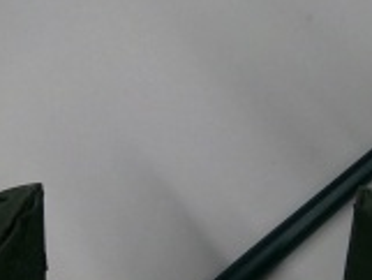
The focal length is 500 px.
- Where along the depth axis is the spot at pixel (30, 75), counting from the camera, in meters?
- ~0.18 meters
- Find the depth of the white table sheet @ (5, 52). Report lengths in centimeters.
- ~18 centimeters
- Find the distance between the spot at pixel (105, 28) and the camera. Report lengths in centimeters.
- ~18 centimeters
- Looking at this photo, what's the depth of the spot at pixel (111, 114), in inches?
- ~7 inches
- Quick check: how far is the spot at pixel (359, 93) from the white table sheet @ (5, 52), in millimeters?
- ~122 millimeters
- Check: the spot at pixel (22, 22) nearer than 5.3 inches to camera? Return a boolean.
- False
